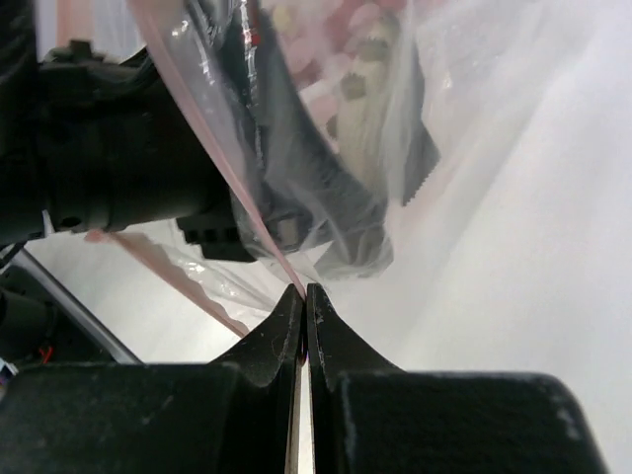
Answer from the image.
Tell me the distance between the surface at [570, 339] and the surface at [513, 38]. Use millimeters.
332 mm.
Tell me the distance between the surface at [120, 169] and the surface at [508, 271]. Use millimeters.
310 mm.
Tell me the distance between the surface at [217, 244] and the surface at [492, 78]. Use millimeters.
386 mm.
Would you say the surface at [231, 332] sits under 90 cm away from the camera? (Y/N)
Y.
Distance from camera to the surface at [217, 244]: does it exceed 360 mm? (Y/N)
N.
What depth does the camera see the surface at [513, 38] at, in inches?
16.9 in.
